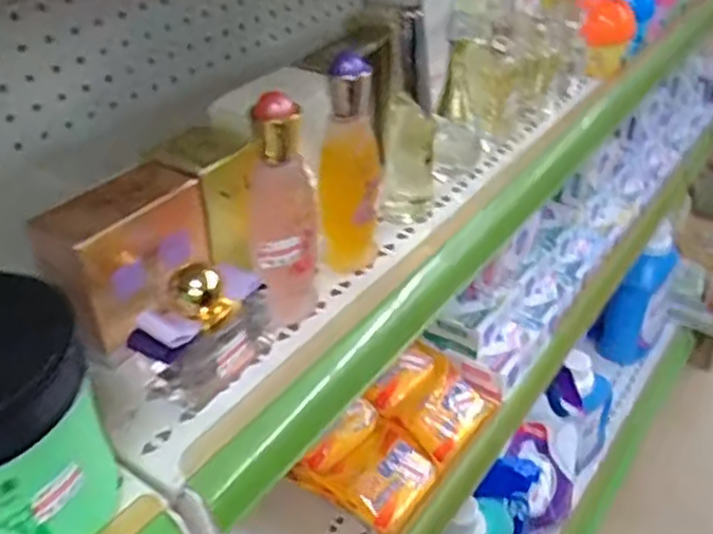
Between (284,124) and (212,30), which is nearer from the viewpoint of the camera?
(284,124)

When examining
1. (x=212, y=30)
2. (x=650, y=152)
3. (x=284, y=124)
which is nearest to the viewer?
(x=284, y=124)

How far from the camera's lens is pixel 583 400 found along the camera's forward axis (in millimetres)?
1088

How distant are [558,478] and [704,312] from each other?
61.0 centimetres

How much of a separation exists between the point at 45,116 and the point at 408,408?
0.421 meters

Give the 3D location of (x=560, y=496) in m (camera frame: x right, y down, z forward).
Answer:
(0.298, 0.336, 1.102)

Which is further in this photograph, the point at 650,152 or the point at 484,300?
the point at 650,152

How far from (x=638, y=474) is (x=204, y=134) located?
4.954ft

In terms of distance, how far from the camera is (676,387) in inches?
62.53

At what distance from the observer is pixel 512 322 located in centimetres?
80.9

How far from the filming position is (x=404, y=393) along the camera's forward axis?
72.5cm

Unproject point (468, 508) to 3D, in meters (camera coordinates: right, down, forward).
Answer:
(0.118, 0.254, 0.790)

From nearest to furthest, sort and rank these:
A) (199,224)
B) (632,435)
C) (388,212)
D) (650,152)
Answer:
(199,224) < (388,212) < (650,152) < (632,435)

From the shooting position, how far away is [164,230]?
1.371ft

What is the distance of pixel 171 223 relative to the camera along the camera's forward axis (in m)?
0.416

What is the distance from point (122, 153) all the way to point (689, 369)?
1.289 meters

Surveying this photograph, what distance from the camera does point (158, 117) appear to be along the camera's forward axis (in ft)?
2.453

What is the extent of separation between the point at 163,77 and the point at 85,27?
111 mm

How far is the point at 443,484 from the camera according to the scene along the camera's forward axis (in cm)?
67.6

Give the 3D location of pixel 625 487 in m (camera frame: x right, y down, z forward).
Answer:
(0.595, 0.487, 1.670)

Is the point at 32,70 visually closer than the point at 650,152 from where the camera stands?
Yes

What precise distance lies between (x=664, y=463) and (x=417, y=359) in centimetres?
116.9

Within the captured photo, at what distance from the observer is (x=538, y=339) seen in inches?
32.20
